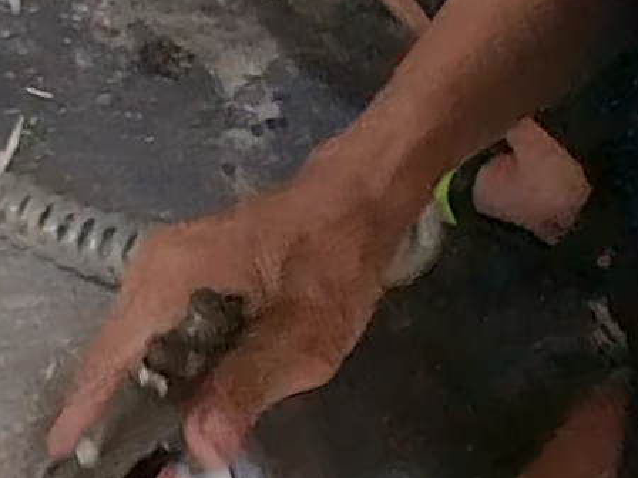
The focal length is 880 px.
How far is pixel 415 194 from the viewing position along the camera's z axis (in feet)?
1.034

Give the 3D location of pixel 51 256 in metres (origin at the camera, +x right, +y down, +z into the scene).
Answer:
(-0.239, 0.016, 0.773)

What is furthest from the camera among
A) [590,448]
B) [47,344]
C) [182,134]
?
[182,134]

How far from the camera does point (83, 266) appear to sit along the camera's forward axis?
30.10 inches

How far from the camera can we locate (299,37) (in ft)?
2.905

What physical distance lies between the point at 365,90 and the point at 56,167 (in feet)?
1.014

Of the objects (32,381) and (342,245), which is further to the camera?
(32,381)

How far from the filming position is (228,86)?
864mm

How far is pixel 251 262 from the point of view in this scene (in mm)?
278

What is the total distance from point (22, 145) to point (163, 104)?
0.465 feet

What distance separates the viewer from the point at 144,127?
33.01 inches

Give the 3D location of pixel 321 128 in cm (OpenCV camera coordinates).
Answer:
(0.2, -10.7, 84.9)

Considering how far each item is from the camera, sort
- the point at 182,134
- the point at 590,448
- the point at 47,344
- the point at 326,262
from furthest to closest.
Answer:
the point at 182,134 > the point at 47,344 > the point at 590,448 > the point at 326,262

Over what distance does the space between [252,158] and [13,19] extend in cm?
30.1

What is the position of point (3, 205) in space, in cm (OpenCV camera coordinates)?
(-28.9, -3.0, 78.6)

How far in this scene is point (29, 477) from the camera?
709mm

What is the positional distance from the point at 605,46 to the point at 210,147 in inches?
19.33

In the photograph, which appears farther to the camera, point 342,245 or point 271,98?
point 271,98

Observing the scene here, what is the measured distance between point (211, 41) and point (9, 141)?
22.4cm

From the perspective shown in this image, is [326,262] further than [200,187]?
No

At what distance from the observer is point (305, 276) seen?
0.283m

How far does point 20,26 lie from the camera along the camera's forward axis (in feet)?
2.896
